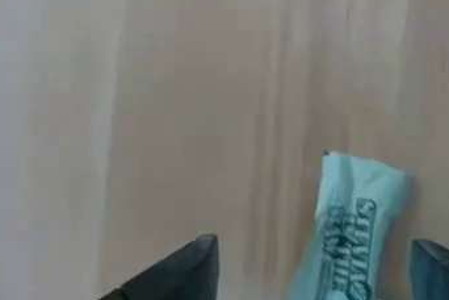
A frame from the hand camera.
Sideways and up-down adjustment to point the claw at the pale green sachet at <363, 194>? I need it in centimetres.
Right: 1.5 cm, up: 0.7 cm.

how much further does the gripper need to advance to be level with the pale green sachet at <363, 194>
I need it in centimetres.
Around 3.1 cm.

